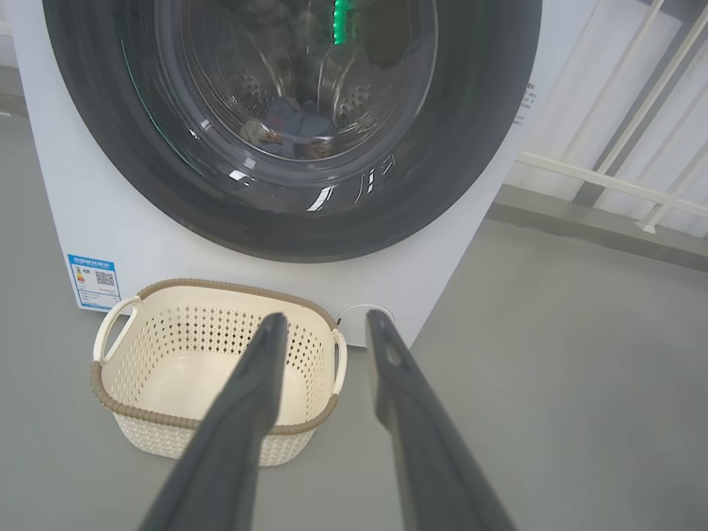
the spot at pixel (75, 229) vs the basket at (108, 377) farther	the spot at pixel (75, 229)
dist the spot at pixel (552, 479) to the basket at (108, 377)	642 millimeters
nearer item, the spot at pixel (508, 228) vs the spot at pixel (168, 218)	the spot at pixel (168, 218)
the spot at pixel (134, 441) distance from viewpoint	394 millimeters
depth reading for the spot at pixel (552, 479)	569 millimeters
